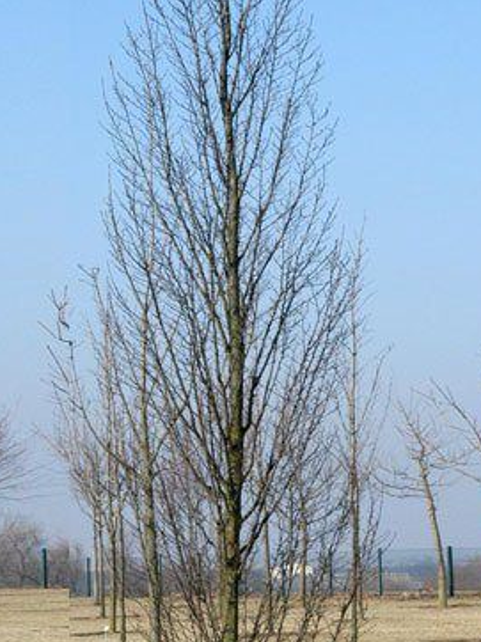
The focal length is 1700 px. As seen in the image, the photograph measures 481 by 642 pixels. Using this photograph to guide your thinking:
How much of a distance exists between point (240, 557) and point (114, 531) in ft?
39.4

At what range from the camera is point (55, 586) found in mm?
65431

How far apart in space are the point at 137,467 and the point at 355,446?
5.80 metres

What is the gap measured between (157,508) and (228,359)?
0.84 metres

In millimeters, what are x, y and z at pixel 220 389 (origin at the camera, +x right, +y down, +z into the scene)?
(-80, 280, 6952)

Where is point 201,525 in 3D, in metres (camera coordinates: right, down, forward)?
(-0.16, 0.85, 7.00)

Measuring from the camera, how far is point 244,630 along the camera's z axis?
7244 mm

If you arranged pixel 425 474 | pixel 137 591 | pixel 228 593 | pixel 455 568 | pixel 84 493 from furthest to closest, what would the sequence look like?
pixel 455 568 → pixel 425 474 → pixel 84 493 → pixel 137 591 → pixel 228 593

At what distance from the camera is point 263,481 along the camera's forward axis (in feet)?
22.8

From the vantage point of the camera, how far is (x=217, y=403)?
6931 millimetres

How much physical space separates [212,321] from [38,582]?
61115 millimetres

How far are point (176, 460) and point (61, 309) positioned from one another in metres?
16.2

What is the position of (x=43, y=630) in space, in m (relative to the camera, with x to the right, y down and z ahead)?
(-3.84, 6.04, 33.04)

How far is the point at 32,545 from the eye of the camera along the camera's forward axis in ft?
231

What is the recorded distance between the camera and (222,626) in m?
6.85

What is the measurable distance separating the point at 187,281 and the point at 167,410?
0.55 metres

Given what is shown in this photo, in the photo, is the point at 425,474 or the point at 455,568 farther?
the point at 455,568

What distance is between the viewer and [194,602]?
6962 millimetres

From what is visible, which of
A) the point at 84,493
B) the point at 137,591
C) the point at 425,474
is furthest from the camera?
the point at 425,474

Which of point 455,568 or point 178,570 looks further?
point 455,568

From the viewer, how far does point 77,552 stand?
63846 millimetres

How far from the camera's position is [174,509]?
7.05 m

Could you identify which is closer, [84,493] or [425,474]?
[84,493]
